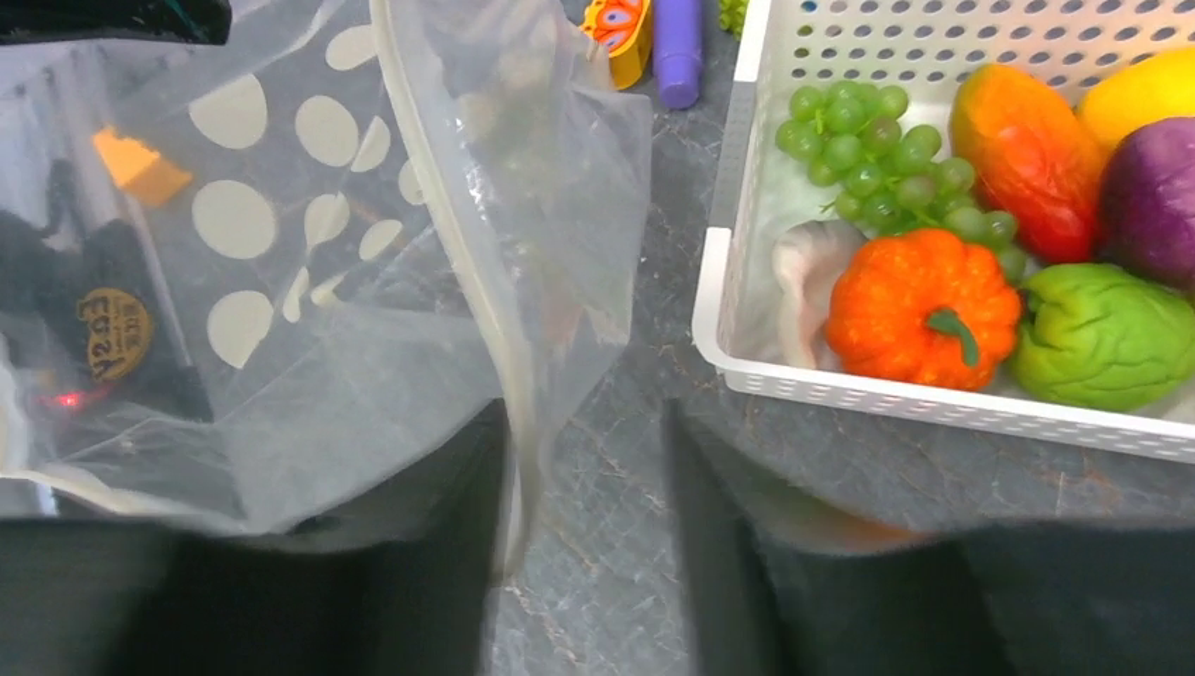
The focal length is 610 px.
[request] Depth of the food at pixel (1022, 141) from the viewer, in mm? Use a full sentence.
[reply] The food at pixel (1022, 141) sits 290 mm from the camera.
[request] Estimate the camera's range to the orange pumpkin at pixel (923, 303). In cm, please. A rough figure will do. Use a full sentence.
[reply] The orange pumpkin at pixel (923, 303) appears at a camera distance of 26 cm.
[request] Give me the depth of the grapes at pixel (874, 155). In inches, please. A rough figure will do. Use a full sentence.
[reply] The depth of the grapes at pixel (874, 155) is 12 in.
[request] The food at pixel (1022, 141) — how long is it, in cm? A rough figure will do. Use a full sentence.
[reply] Measured end to end, the food at pixel (1022, 141) is approximately 10 cm.
